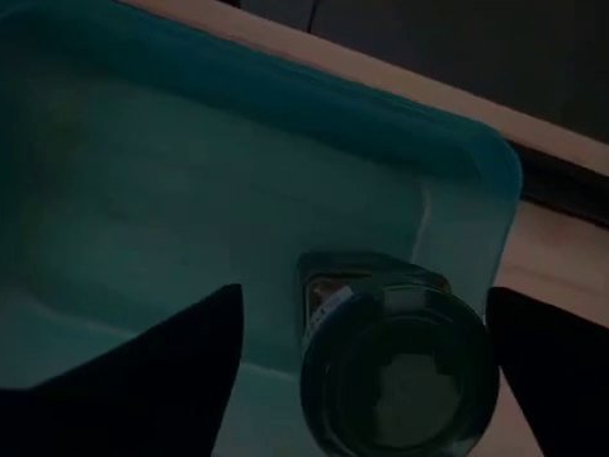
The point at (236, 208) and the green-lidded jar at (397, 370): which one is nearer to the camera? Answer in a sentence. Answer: In this photo, of the point at (236, 208) and the green-lidded jar at (397, 370), the one closer to the camera is the green-lidded jar at (397, 370).
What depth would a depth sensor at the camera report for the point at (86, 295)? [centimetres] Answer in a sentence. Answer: The range from the camera to the point at (86, 295) is 19.2 cm.
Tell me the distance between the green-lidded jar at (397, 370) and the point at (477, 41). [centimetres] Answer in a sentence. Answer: In the real scene, the green-lidded jar at (397, 370) and the point at (477, 41) are separated by 116.2 cm, point to point.
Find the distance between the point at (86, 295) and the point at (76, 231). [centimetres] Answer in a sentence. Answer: The point at (76, 231) lies at a distance from the point at (86, 295) of about 2.9 cm.
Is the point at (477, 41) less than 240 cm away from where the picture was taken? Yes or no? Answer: yes
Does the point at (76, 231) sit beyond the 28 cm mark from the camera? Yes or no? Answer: no
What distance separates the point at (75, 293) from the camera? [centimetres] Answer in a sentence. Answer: Seen from the camera, the point at (75, 293) lies at a depth of 19.2 cm.
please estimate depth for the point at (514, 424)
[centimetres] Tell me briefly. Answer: The camera depth at the point at (514, 424) is 20.2 cm.
